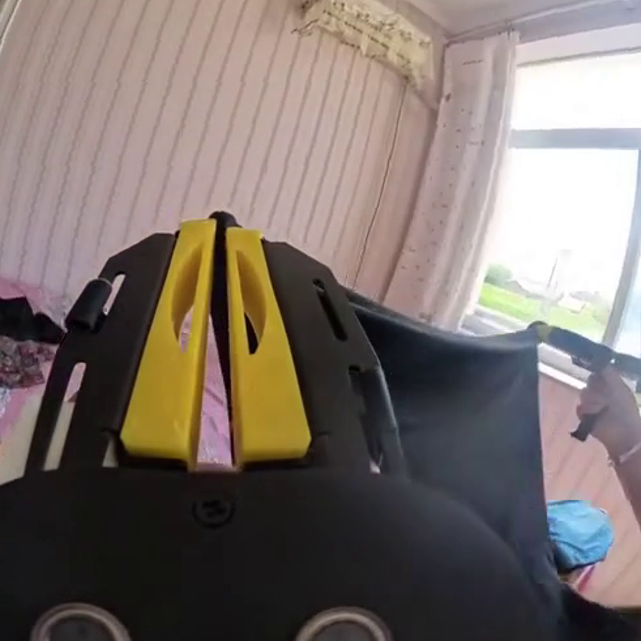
The spot at pixel <103, 127> — depth?
[a] 1.46 m [b] 3.14 m
[a] 1.46 m
Estimate the distance that separates the spot at pixel <253, 120> and the spot at pixel <451, 90>.
[a] 3.79 m [b] 2.49 m [c] 1.64 m [d] 5.77 m
[c] 1.64 m
how far away is the spot at pixel <103, 127> from the spot at pixel <236, 150>
[a] 0.50 m [b] 1.17 m [c] 0.32 m [d] 0.76 m
[d] 0.76 m
Tell me the distance between the spot at pixel <51, 219> and the spot at pixel <337, 20>.
[a] 1.19 m [b] 2.08 m
[b] 2.08 m
